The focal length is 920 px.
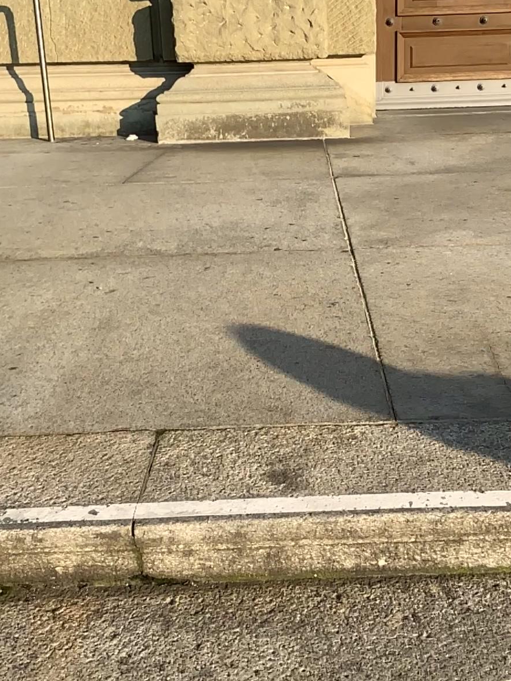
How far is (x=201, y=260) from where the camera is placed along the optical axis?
3096 mm

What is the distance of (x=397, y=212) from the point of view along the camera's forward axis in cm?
363

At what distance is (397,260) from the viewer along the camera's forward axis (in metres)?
3.00

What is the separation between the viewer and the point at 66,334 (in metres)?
2.49

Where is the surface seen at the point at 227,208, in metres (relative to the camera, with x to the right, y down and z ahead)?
(-0.12, -0.55, 3.80)

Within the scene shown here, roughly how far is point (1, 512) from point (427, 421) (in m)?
0.83

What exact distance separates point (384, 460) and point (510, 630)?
0.38 m

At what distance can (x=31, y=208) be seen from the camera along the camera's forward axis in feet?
13.0

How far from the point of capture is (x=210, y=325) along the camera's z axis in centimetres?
250

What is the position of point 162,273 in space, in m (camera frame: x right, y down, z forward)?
(-0.30, -0.22, 2.98)

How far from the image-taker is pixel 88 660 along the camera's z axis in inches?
58.0

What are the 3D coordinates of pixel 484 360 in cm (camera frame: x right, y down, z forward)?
(54, 5, 218)

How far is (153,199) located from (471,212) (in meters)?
1.37

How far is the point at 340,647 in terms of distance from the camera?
4.79ft

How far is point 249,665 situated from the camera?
1.44m

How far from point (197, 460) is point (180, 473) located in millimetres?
57
